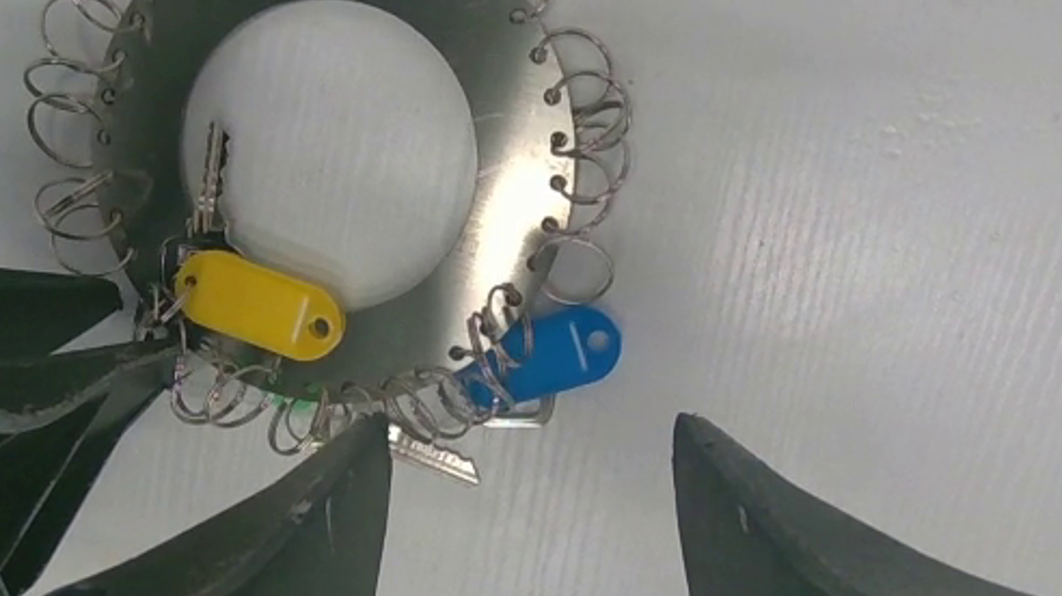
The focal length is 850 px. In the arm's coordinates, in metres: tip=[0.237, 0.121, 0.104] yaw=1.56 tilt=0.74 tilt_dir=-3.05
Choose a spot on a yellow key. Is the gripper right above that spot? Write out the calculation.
Yellow key: at (249, 303)
Where the gripper would land: (566, 340)
Gap right in the image ≈ -0.091 m
Gap up in the image ≈ 0.011 m
Image right, in the arm's axes = (cos(yaw), sin(yaw)) = (cos(1.56), sin(1.56)) = (0.011, 1.000)
Image up, in the arm's axes = (-sin(yaw), cos(yaw)) = (-1.000, 0.011)
Move = gap right * image right + gap up * image up = -0.091 * (0.011, 1.000) + 0.011 * (-1.000, 0.011) = (-0.012, -0.091) m
Target = tip + move = (0.237, 0.121) + (-0.012, -0.091) = (0.225, 0.030) m
Length of the move = sqrt((-0.012)^2 + (-0.091)^2) = 0.092 m
Lined up (within 0.02 m)? 0.092 >= 0.02, so no
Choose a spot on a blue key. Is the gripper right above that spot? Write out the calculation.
Blue key: at (575, 355)
Where the gripper would land: (566, 340)
Gap right in the image ≈ 0.003 m
Gap up in the image ≈ -0.005 m
Image right, in the arm's axes = (cos(yaw), sin(yaw)) = (cos(1.56), sin(1.56)) = (0.011, 1.000)
Image up, in the arm's axes = (-sin(yaw), cos(yaw)) = (-1.000, 0.011)
Move = gap right * image right + gap up * image up = 0.003 * (0.011, 1.000) + (-0.005) * (-1.000, 0.011) = (0.005, 0.003) m
Target = tip + move = (0.237, 0.121) + (0.005, 0.003) = (0.242, 0.124) m
Length of the move = sqrt(0.005^2 + 0.003^2) = 0.006 m
Lined up (within 0.02 m)? 0.006 < 0.02, so yes
